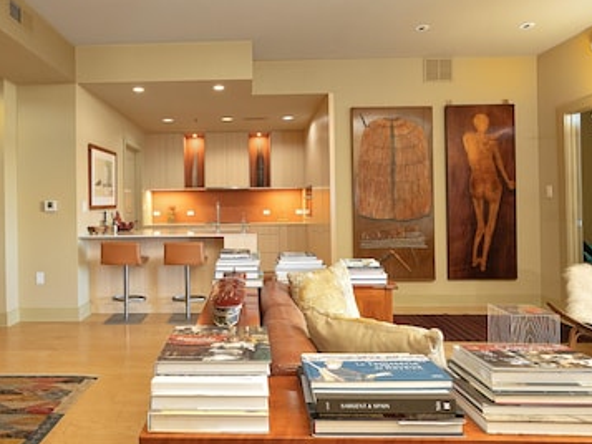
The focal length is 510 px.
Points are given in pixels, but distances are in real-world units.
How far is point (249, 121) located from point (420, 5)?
383cm

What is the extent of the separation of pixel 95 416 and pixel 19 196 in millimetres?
3260

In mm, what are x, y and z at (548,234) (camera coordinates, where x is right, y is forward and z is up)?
(2890, 6595, -129)

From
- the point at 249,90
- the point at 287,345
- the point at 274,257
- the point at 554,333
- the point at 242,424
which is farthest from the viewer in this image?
the point at 274,257

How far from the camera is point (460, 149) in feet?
21.4

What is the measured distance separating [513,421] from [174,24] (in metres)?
4.50

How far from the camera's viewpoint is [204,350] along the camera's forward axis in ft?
4.24

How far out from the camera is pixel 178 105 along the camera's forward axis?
6.56 meters

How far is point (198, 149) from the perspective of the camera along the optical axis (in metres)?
9.06

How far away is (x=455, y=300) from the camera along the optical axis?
663 cm

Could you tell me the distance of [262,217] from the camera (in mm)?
9531

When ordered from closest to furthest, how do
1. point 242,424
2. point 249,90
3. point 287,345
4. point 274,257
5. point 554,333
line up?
1. point 242,424
2. point 287,345
3. point 554,333
4. point 249,90
5. point 274,257

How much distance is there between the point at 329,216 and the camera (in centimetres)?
664

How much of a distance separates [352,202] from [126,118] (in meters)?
3.63

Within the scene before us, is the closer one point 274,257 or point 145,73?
point 145,73

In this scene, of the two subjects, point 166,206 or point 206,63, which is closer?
point 206,63

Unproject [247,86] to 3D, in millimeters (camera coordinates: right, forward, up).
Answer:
(-572, 5760, 1553)

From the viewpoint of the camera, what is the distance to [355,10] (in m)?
4.74

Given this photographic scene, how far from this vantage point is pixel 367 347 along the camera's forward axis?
5.37ft

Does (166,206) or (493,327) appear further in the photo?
(166,206)

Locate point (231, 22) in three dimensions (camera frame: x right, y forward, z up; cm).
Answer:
(-64, 478, 193)

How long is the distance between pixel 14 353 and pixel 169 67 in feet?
10.6

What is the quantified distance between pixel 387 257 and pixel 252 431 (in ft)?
17.8
